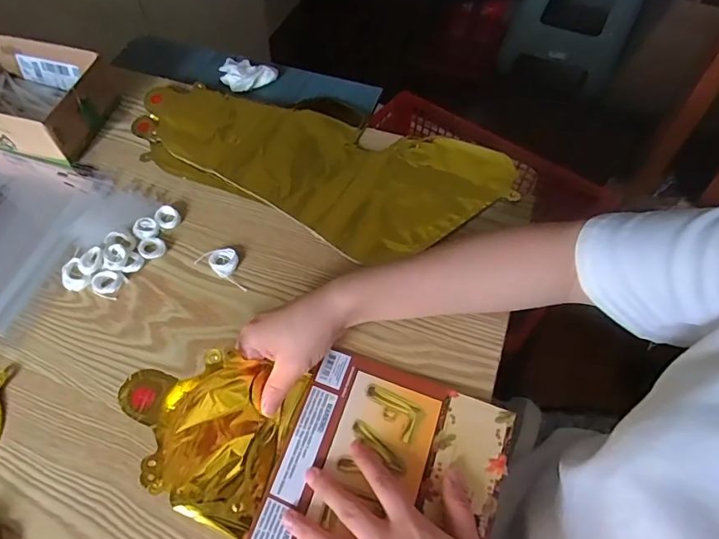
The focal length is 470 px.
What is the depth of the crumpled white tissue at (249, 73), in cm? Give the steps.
Opposite edges: (219, 72), (278, 76)
Actual size: about 8.1 cm
Apparent size = sqrt((278 - 219)^2 + (76 - 72)^2) = 59 px
Depth = focal length * actual size / apparent size = 470 * 8.1 / 59 = 64.5 cm
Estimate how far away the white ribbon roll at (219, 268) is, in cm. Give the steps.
Opposite edges: (194, 261), (247, 289)
Actual size: about 6.0 cm
Apparent size = sqrt((247 - 194)^2 + (289 - 261)^2) = 60 px
Depth = focal length * actual size / apparent size = 470 * 6.0 / 60 = 47.0 cm
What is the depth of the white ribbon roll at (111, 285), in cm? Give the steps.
Opposite edges: (90, 283), (126, 283)
Actual size: about 3.6 cm
Apparent size = 126 - 90 = 36 px
Depth = focal length * actual size / apparent size = 470 * 3.6 / 36 = 47.0 cm
